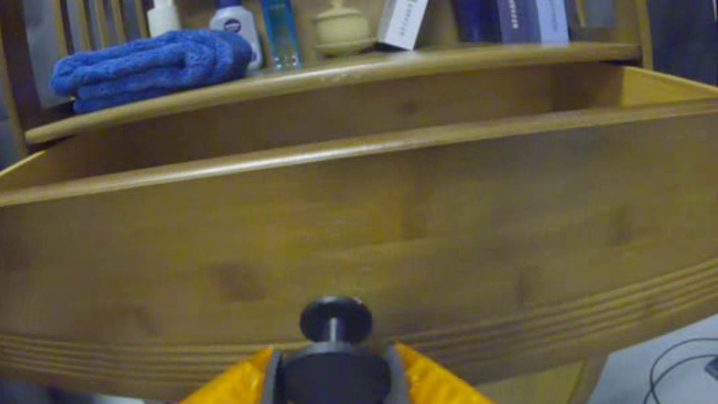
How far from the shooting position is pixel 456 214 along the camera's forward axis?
0.455ft

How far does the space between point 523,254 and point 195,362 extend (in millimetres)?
135

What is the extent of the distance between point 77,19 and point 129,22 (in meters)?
0.129

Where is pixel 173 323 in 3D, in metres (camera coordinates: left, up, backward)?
(0.071, -0.054, -0.154)

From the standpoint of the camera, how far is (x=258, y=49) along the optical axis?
559 mm

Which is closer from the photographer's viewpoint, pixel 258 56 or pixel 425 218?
pixel 425 218

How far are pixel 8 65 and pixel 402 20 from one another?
0.402 m

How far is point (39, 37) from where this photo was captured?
1.813 feet

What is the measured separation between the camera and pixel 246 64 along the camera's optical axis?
0.434 meters

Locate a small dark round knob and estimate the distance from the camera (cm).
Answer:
(337, 362), 12.4 cm

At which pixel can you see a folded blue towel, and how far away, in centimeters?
[149, 66], 33.6 centimeters

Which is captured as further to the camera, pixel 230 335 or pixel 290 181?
pixel 230 335

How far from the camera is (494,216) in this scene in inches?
5.49

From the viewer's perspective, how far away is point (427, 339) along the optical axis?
0.512 ft

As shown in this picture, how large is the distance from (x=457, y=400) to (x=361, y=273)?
58 mm

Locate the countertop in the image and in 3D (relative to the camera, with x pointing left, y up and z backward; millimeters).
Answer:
[490,53], at (-98, 125, -300)

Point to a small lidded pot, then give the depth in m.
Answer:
(344, 24), 0.502 m

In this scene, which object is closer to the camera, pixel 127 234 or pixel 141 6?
pixel 127 234

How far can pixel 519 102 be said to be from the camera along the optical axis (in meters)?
0.380

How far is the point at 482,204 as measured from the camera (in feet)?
0.451

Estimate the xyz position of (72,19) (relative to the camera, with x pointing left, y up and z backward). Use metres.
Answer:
(0.331, 0.242, -0.393)

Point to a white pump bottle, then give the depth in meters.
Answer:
[160, 4], 0.503 meters
